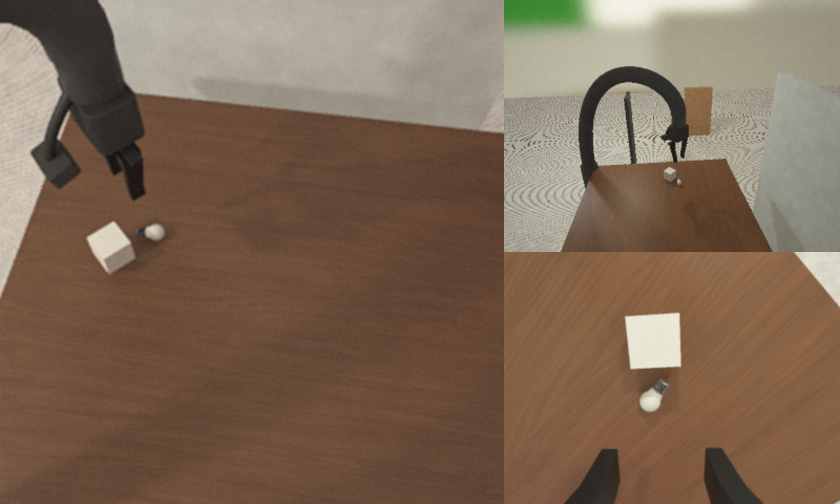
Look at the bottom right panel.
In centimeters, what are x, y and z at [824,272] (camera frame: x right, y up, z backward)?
(76.4, 53.4, -104.6)

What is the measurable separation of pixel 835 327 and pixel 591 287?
0.251 m

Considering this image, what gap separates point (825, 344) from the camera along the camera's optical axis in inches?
8.47

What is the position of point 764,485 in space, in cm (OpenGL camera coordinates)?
(12.2, -14.2, -26.7)

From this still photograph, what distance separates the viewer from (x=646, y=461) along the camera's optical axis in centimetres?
25.3

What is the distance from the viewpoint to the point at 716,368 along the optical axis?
8.62 inches

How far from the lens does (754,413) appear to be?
0.775 feet

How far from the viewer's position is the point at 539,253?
180 millimetres

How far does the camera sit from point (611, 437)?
0.241 metres

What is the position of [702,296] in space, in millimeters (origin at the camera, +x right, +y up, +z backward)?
(29, 82, -197)

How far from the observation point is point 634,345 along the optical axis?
0.540 ft

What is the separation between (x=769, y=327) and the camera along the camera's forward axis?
208 mm

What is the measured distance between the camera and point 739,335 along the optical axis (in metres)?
0.209

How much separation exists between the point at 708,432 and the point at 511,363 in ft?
0.809

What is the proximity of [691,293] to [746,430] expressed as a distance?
0.171 m
